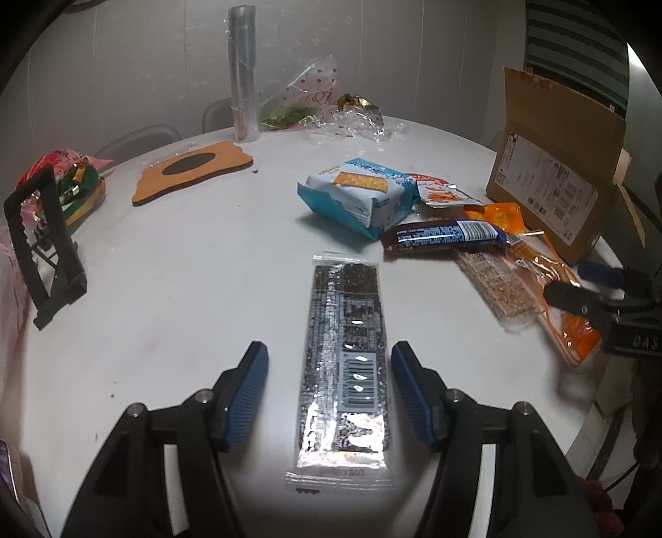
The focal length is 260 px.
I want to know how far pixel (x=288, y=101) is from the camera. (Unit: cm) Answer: I'd estimate 41.3 centimeters.
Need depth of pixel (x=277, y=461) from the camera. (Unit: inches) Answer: 3.5 inches or so.
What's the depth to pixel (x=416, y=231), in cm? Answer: Its depth is about 17.4 centimeters.
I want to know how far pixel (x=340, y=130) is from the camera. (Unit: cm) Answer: Somewhere near 43.9 centimeters.
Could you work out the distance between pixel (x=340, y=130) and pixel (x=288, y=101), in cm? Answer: Estimated: 12.5 centimeters.
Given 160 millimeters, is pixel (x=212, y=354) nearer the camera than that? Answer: yes
